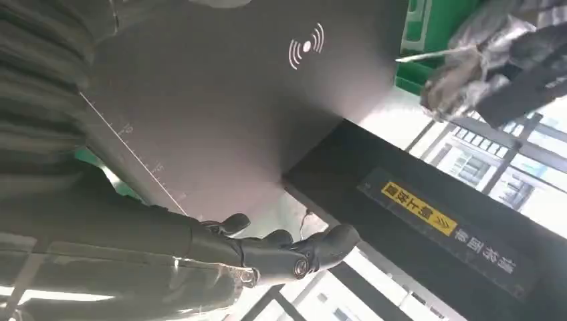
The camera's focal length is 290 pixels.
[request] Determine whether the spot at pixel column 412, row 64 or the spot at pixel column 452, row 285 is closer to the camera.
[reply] The spot at pixel column 452, row 285.
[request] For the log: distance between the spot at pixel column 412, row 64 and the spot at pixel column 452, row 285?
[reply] 38.2 centimeters.
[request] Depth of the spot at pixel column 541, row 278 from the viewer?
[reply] 29.2 centimeters.
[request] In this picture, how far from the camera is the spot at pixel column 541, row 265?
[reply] 29.8 centimeters.
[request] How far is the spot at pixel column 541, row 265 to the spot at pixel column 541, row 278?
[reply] 1.4 centimeters.
